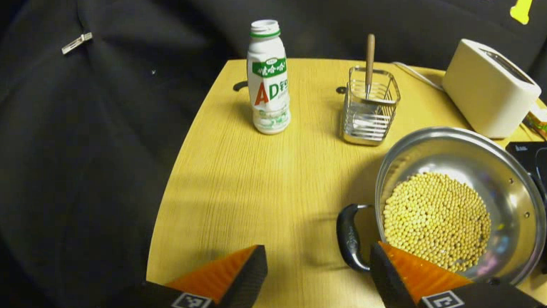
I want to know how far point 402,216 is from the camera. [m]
~0.258 metres.

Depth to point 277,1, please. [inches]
~18.7 inches.

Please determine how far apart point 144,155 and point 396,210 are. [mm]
~697 millimetres.

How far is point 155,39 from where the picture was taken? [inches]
~20.2 inches.

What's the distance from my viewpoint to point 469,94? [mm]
~345 millimetres.

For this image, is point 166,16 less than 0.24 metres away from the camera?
No.

